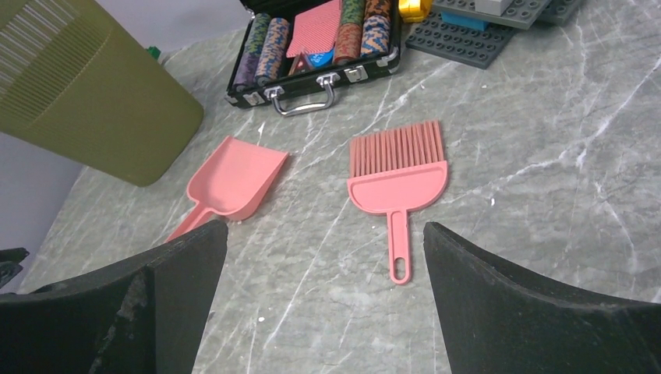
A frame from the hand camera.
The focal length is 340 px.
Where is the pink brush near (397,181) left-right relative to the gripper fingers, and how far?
7.7 centimetres right, more or less.
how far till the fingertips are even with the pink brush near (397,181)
About 17.9 centimetres along the axis.
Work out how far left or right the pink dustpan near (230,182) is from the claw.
Close to 16.1 centimetres left.
